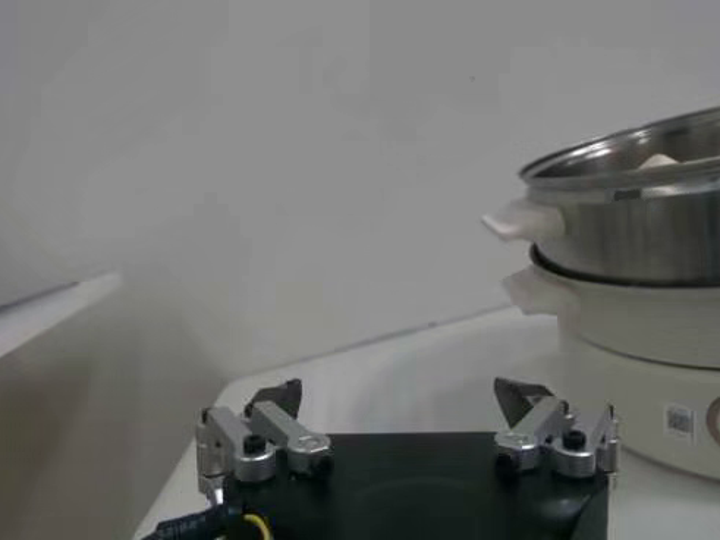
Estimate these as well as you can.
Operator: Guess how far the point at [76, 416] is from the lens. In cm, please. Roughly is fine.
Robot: 77 centimetres from the camera.
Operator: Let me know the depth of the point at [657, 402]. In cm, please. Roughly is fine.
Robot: It's about 31 centimetres away.
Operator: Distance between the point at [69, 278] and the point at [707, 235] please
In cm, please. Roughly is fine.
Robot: Roughly 78 centimetres in a straight line.
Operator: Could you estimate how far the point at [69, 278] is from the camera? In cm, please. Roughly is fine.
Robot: Around 72 centimetres.
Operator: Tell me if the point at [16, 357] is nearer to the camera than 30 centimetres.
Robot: no
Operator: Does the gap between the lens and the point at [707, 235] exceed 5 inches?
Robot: yes
